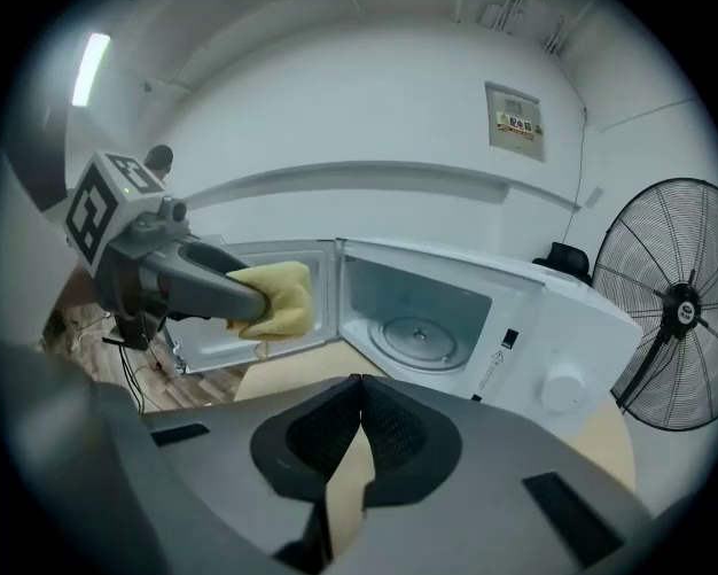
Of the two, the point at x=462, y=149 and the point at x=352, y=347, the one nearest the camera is the point at x=352, y=347.
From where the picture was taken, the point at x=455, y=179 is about 0.988 m away.
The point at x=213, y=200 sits 1.474 m from the camera.
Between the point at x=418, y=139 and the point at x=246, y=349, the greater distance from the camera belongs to the point at x=418, y=139.
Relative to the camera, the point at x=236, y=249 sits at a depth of 0.250 m.
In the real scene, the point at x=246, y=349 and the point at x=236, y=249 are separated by 0.221 m, point to point.
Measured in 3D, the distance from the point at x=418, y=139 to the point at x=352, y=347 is 1.218 m.
